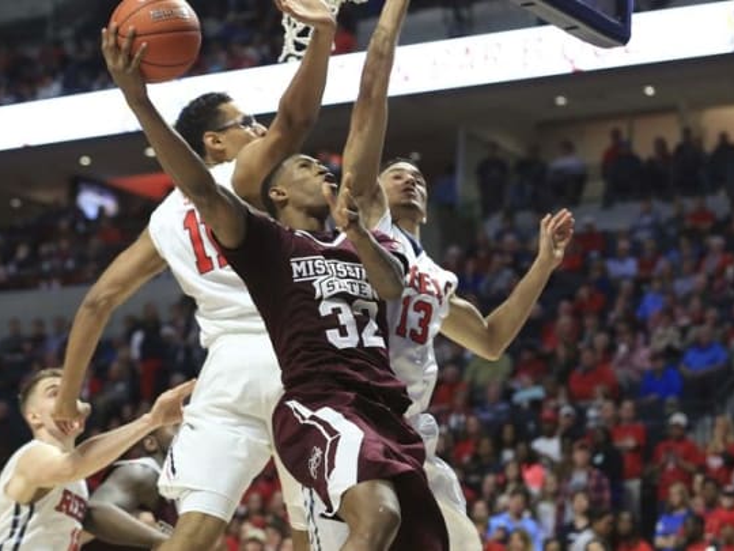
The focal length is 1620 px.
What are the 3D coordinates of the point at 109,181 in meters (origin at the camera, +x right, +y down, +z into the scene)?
(-4.02, -1.46, 25.28)

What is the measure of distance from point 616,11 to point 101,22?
17.0 m

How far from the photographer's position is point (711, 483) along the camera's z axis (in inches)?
453

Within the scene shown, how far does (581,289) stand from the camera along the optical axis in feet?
53.6

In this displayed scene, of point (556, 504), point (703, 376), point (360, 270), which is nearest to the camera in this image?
point (360, 270)

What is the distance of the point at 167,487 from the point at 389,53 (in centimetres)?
157

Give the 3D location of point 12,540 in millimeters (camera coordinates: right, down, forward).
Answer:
(-1355, 1015, 6194)

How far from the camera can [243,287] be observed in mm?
5222

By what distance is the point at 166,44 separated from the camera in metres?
5.21

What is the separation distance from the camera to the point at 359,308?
480 cm

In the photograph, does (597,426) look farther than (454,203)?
No

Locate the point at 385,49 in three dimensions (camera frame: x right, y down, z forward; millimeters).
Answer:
(60, -738, 5306)

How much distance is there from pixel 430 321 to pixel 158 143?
1.42 metres

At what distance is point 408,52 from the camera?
56.1 ft

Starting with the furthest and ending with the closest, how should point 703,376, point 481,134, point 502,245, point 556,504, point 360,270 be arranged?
point 481,134 → point 502,245 → point 703,376 → point 556,504 → point 360,270

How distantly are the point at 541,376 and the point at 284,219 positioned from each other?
1060 cm

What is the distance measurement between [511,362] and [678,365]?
1.81 meters

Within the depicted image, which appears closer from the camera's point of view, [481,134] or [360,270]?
[360,270]

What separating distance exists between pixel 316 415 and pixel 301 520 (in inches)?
28.9

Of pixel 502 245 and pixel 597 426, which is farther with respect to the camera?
pixel 502 245

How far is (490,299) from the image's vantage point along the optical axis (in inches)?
671

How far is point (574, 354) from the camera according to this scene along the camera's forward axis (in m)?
15.2

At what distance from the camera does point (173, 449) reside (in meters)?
5.12
